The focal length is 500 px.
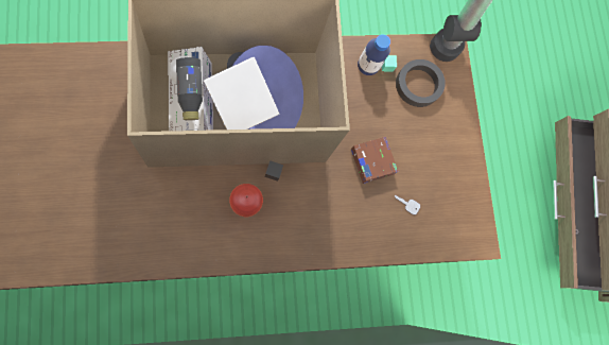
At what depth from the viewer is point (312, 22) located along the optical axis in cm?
101.5

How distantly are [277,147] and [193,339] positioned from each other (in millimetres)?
911

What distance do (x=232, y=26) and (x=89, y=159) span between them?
406mm

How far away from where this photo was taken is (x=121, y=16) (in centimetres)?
179.7

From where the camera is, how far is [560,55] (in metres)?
2.023

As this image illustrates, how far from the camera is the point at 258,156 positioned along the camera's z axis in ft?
3.305

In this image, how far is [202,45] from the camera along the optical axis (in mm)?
1063

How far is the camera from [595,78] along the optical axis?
202.2 centimetres

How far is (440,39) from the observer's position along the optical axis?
1.161m

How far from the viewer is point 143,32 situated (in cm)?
99.1

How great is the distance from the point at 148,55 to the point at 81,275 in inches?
18.81

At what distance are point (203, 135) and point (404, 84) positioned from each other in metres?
0.505

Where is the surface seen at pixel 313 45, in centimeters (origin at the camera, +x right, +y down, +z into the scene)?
(1.8, -27.9, 110.7)

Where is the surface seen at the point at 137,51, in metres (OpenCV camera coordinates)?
(-0.313, -0.227, 0.918)

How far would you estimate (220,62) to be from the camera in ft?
3.626

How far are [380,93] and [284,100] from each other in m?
0.221

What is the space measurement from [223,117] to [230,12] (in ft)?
0.704

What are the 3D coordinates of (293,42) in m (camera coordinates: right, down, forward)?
(-0.025, -0.280, 1.089)
